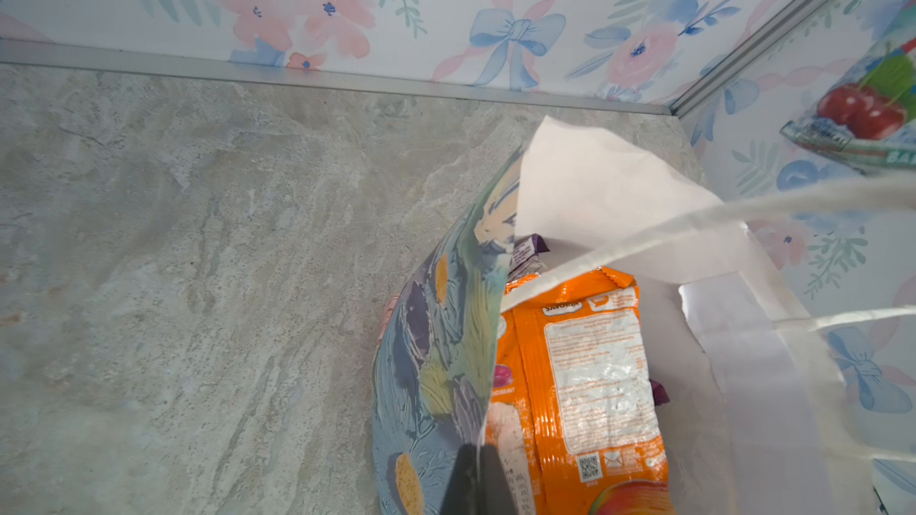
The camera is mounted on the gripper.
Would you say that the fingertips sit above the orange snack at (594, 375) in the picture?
No.

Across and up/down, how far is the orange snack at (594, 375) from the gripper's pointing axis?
5.8 cm right, 3.7 cm down.

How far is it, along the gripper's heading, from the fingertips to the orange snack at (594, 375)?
6.9 cm.

